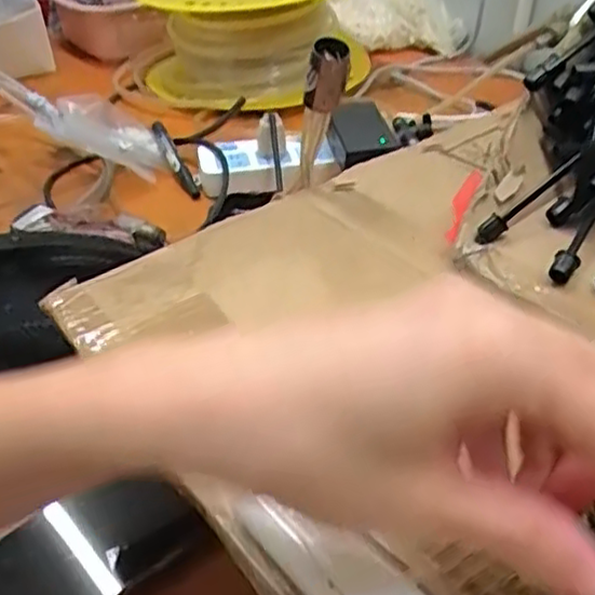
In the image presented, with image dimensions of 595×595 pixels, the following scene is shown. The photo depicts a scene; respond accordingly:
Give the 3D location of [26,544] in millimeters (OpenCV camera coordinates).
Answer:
(-150, 136, 398)

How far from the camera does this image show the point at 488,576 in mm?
217

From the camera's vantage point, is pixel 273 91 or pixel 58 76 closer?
pixel 273 91

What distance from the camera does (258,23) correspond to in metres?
0.880

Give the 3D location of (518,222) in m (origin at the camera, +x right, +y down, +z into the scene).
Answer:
(0.110, -0.037, 0.365)

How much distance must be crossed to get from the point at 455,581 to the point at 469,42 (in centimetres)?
99.3

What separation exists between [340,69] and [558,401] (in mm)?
268

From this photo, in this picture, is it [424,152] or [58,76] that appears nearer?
[424,152]

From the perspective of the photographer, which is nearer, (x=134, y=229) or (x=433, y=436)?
(x=433, y=436)

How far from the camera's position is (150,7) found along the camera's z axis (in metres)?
1.038

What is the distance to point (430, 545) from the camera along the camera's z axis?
22.7 centimetres

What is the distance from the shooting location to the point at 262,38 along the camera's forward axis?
89.9 centimetres

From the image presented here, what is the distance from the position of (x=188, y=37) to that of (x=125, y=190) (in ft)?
0.952

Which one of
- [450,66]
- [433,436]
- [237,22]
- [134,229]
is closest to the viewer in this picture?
[433,436]

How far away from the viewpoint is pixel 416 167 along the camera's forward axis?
18.49 inches

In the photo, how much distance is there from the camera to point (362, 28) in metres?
1.098

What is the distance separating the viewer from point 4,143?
3.016 feet

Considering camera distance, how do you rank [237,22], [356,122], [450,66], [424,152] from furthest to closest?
[450,66]
[237,22]
[356,122]
[424,152]

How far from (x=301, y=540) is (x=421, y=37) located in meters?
1.009

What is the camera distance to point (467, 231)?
35.8cm

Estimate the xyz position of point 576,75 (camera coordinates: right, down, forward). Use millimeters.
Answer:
(140, -112, 369)

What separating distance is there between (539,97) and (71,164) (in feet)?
1.892

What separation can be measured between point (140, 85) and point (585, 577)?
0.972 meters
